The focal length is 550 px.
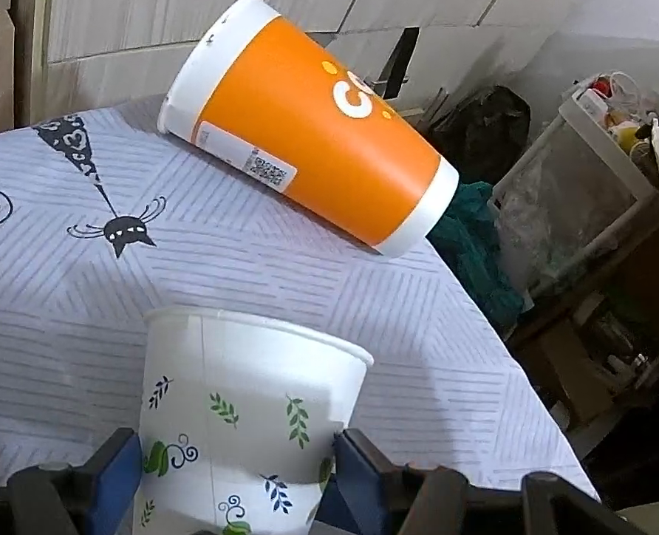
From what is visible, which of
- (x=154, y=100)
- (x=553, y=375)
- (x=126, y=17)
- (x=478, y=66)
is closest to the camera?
(x=154, y=100)

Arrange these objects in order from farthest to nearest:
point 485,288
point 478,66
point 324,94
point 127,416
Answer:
point 478,66 → point 485,288 → point 324,94 → point 127,416

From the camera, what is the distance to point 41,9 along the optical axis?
0.401 m

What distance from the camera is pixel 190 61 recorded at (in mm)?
222

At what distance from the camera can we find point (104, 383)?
193 millimetres

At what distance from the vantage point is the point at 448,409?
0.855 ft

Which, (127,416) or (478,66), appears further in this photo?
(478,66)

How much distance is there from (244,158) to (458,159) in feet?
3.271

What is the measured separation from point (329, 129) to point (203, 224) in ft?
0.241

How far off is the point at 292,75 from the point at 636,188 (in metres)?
0.795

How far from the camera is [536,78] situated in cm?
124.7

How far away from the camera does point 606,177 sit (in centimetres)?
86.8

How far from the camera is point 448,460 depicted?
245mm

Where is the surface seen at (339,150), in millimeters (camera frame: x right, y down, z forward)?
(5, -52, 245)

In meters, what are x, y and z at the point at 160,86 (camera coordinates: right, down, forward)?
(-0.178, -0.202, 0.563)

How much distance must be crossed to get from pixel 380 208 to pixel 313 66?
0.072 m

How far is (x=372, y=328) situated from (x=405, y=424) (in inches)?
1.94

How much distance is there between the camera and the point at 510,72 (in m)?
1.226

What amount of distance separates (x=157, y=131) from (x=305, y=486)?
0.203 meters

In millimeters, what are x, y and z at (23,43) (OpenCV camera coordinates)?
(-278, -222, 434)

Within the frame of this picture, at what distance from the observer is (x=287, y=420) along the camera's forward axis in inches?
5.43

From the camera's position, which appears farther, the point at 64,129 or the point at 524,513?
the point at 64,129

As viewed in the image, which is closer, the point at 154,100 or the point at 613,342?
the point at 154,100
